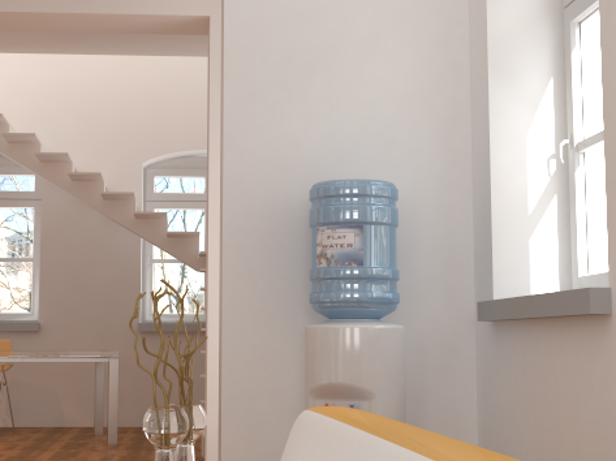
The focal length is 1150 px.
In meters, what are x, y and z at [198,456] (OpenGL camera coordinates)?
(-0.80, -1.64, -8.41)

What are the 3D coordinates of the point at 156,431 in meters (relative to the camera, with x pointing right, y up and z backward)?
(-0.65, -0.86, -4.94)

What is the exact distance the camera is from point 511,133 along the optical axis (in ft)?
16.2

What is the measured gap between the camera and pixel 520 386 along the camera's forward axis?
449cm

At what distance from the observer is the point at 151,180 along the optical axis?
11794mm

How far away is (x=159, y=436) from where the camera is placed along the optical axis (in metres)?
4.94

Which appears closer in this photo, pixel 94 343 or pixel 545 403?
pixel 545 403

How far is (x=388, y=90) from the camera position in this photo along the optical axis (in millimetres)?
5226

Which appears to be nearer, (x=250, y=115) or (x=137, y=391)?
(x=250, y=115)

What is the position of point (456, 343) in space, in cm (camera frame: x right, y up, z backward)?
(65, -50, -515)

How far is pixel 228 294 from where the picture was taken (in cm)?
506

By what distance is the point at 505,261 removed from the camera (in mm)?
4898

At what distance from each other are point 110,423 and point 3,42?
3.39 m

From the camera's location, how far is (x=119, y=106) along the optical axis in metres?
11.5

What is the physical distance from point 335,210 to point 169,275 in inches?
352

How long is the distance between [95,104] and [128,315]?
7.01 ft

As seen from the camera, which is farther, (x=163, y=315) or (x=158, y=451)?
(x=163, y=315)

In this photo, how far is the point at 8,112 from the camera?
11366 millimetres

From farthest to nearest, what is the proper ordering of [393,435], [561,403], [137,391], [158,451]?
[137,391] → [158,451] → [561,403] → [393,435]

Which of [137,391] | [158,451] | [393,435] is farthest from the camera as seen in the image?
[137,391]

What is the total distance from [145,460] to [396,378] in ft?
12.6

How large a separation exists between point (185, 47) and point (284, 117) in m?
5.12

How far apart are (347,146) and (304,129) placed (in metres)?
0.21
